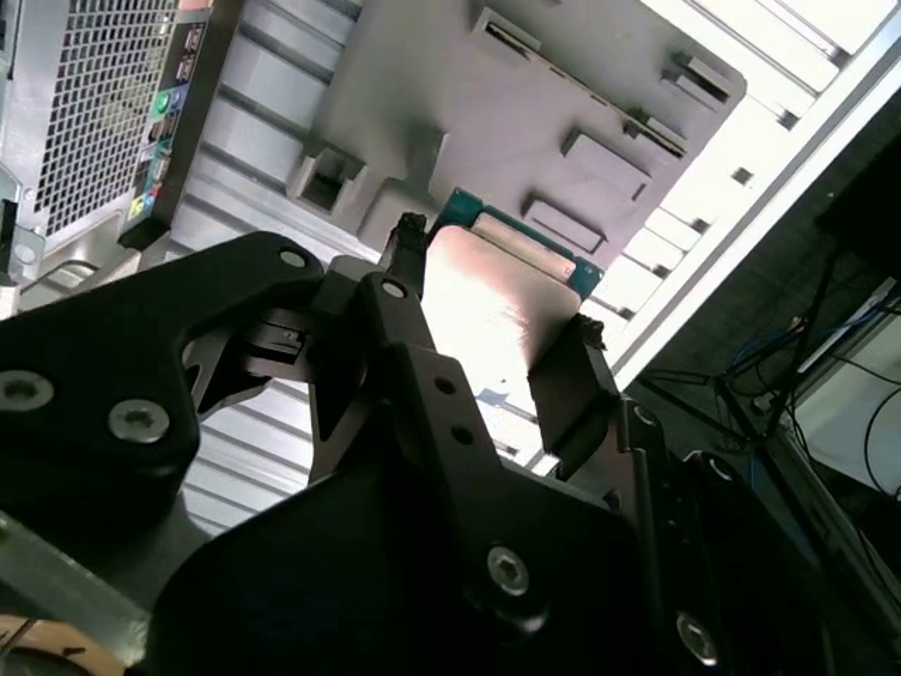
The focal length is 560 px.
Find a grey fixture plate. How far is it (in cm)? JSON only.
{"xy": [424, 73], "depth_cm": 33.2}
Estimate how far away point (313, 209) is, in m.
0.338
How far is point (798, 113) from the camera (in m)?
0.340
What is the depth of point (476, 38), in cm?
32.1
